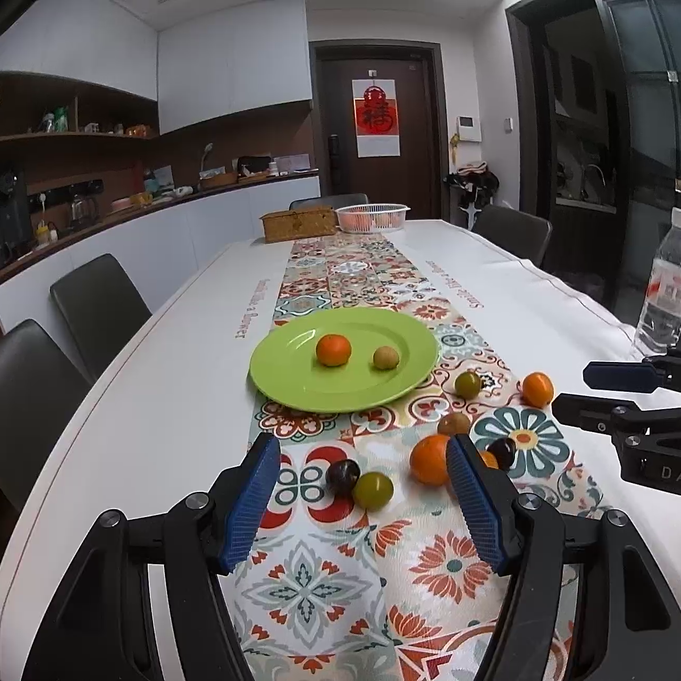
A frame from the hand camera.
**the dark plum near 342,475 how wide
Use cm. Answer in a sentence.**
From the image, the width of the dark plum near 342,475 is estimated at 2.4 centimetres.

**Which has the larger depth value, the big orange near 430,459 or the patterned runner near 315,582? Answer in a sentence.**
Between the big orange near 430,459 and the patterned runner near 315,582, the greater distance from the camera belongs to the big orange.

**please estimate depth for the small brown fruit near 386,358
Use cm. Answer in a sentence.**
The small brown fruit near 386,358 has a depth from the camera of 34.9 centimetres.

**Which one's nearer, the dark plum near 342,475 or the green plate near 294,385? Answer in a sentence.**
Comparing the dark plum near 342,475 and the green plate near 294,385, the smaller distance from the camera belongs to the dark plum.

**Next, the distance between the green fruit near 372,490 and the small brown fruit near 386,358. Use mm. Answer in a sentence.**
Going straight from the green fruit near 372,490 to the small brown fruit near 386,358 covers 165 millimetres.

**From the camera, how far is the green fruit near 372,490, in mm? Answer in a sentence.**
Measured from the camera, the green fruit near 372,490 is 214 millimetres away.

